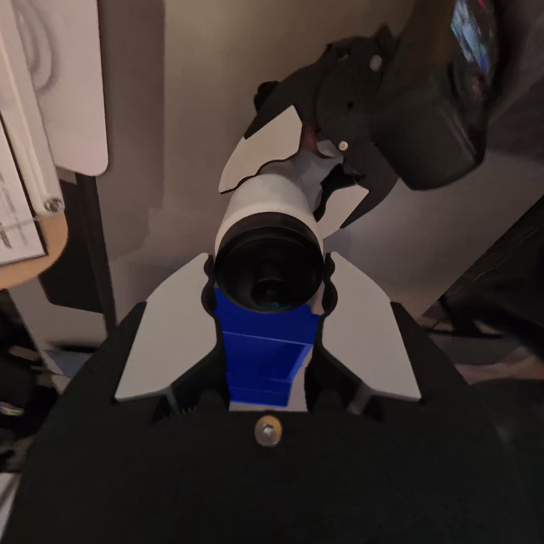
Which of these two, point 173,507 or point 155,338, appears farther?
point 155,338

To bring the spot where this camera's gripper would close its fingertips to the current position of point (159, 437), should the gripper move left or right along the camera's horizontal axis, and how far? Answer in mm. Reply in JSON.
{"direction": "left", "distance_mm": 22}

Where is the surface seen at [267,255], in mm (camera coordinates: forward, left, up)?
(119, 2, 8)

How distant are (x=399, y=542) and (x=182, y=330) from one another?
0.226ft

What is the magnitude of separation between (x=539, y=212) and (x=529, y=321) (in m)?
0.157

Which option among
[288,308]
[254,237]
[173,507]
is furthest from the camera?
[288,308]

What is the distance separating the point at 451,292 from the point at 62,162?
0.645 meters

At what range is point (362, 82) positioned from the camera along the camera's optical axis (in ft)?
0.428

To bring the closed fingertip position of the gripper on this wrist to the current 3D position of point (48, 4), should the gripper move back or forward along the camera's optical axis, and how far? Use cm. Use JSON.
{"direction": "forward", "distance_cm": 6.1}

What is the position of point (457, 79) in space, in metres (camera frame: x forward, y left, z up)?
(0.071, -0.058, 0.060)

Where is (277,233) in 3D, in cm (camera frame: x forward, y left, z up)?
(11.8, -0.3, 2.0)

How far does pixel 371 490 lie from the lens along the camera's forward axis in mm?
41

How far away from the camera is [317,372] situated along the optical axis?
0.076 metres

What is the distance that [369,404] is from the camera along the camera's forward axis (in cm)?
6.2

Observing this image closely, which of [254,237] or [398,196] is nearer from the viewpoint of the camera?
[254,237]

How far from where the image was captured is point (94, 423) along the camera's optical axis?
0.176ft

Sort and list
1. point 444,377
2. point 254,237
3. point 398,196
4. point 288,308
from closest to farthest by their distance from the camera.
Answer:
point 444,377 < point 254,237 < point 288,308 < point 398,196

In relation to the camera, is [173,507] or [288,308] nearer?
[173,507]

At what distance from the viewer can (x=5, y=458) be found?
4.112ft

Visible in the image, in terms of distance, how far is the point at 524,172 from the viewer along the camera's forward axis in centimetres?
29.1

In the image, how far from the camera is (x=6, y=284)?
0.643ft

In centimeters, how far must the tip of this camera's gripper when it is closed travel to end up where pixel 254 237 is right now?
2.9

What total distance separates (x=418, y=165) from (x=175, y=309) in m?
0.105

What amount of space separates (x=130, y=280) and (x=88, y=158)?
0.638 ft

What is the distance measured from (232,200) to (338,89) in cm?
9.3

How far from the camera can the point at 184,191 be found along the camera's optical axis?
12.07 inches

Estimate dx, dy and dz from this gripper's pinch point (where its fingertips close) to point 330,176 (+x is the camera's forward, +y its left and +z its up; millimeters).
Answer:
(58, -53, 74)
